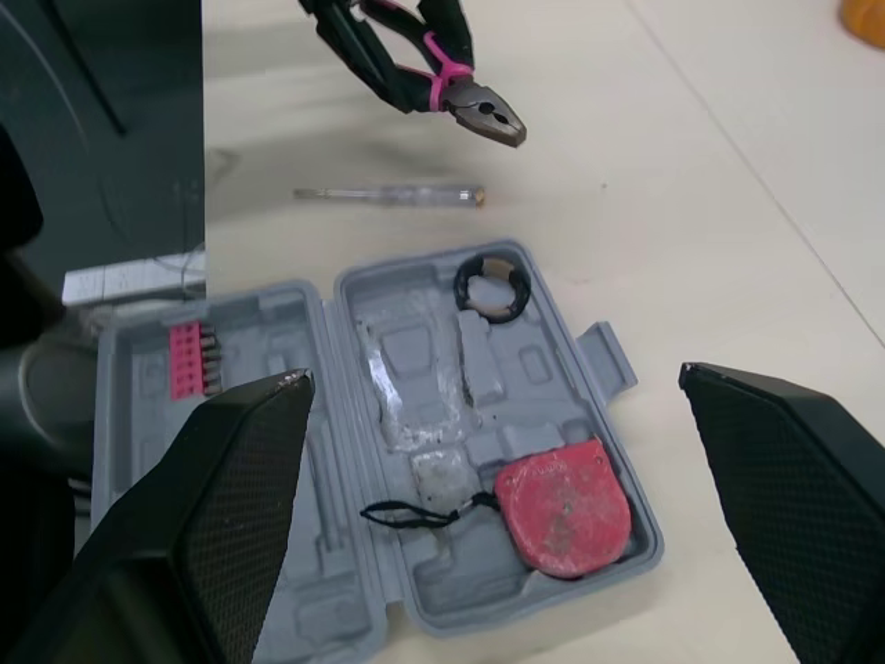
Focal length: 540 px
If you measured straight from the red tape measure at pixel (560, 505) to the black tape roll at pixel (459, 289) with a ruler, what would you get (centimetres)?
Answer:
13.5 cm
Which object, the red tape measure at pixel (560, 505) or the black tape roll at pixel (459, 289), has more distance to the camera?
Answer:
the black tape roll
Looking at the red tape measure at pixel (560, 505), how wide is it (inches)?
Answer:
2.4 in
